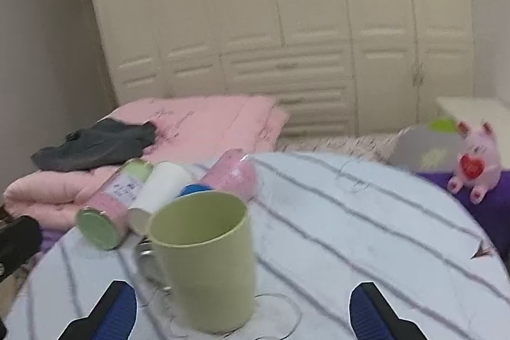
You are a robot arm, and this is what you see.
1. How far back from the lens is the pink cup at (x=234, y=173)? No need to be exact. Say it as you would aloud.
Forty-two centimetres.
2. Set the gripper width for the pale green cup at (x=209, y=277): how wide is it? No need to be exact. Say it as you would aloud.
Seven centimetres.
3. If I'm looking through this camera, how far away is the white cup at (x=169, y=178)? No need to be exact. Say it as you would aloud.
Forty-two centimetres.
